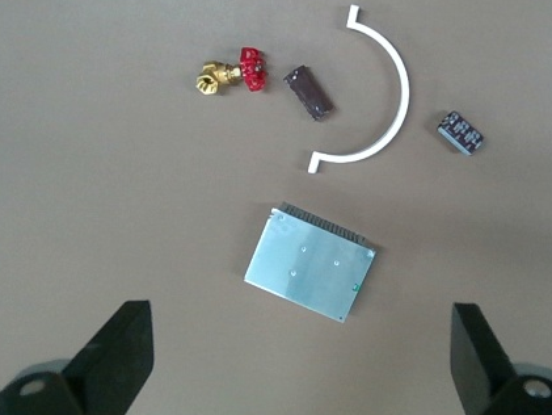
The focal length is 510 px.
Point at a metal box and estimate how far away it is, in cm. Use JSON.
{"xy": [312, 265], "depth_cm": 59.6}
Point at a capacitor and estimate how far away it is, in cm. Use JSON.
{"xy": [310, 92], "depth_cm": 58.3}
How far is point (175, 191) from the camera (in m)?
0.634
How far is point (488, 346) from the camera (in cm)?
12.4
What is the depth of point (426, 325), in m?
0.636
